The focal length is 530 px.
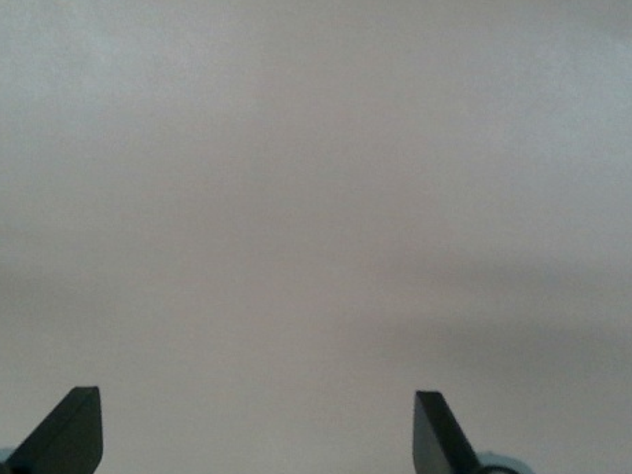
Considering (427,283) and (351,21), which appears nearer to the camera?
(351,21)

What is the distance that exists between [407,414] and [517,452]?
0.133 metres

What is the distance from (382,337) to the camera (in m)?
0.586

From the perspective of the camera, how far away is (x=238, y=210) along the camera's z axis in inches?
22.02

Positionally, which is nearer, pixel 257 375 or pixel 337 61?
pixel 337 61

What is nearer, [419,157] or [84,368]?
[419,157]

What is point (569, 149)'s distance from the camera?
0.551 metres

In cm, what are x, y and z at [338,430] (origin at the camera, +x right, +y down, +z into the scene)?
(2.5, 21.6, 60.5)

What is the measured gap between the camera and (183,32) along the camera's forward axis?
20.66 inches

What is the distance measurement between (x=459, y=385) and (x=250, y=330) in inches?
9.34

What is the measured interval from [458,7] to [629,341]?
40.1 centimetres

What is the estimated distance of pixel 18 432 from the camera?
23.78 inches

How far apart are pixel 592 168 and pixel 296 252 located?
32.1 cm

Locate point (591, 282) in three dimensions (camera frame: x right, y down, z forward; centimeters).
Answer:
(29.4, 4.8, 57.8)

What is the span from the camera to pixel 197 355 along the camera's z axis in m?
0.588

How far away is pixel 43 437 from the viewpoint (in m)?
0.121

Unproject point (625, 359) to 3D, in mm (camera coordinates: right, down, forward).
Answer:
(338, 133, 594)

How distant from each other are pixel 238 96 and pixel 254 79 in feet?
0.081

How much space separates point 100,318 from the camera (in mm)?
580

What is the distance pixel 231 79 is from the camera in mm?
534

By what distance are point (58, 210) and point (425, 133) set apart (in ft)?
1.299
